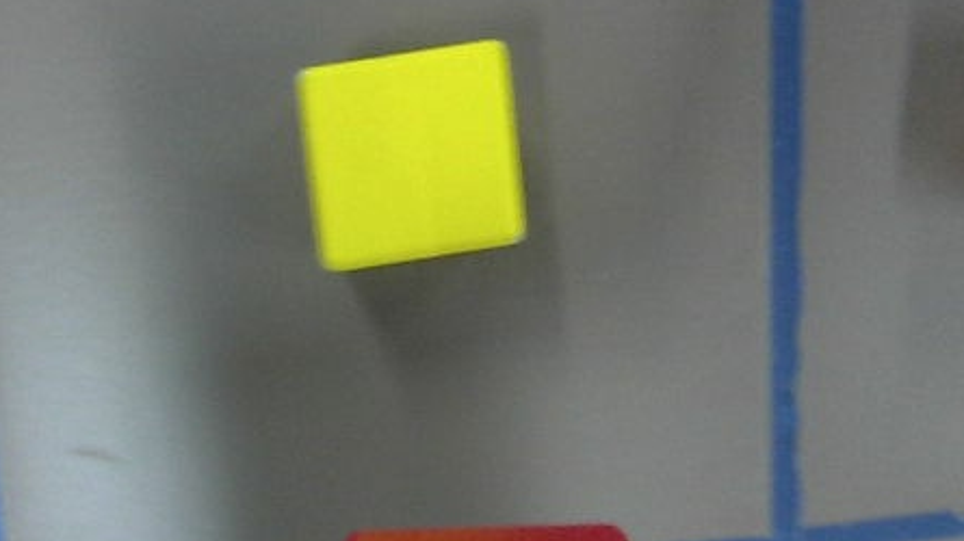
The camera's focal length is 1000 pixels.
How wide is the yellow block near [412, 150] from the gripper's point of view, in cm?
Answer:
5.1 cm
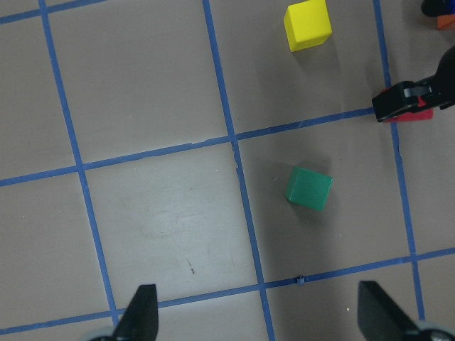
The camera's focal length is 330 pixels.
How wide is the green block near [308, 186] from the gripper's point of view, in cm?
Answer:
5.6 cm
